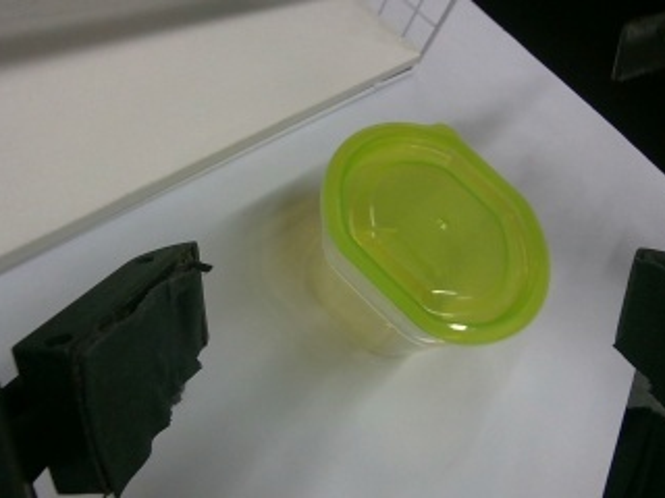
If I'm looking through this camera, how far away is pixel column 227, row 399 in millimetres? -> Roughly 178 millimetres
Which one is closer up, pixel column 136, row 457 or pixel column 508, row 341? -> Pixel column 136, row 457
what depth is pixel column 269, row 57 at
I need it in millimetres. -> Roughly 272 millimetres
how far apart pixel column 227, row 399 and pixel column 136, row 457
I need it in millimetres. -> Roughly 108 millimetres
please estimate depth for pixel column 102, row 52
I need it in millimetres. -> Roughly 227 millimetres
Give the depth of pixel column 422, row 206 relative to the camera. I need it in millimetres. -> Roughly 185 millimetres
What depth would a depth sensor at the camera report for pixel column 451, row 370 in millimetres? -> Roughly 220 millimetres
